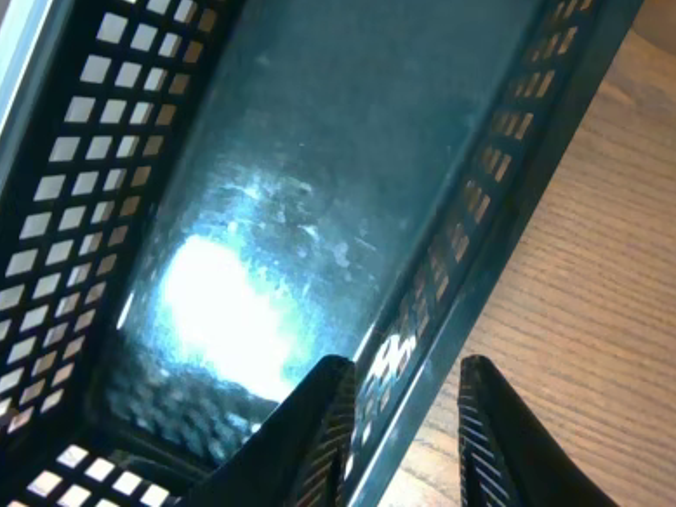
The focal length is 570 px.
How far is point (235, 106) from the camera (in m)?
0.223
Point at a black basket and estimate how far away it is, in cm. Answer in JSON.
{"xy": [298, 125], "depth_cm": 22.2}
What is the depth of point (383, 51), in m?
0.217
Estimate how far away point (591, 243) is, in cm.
22.1
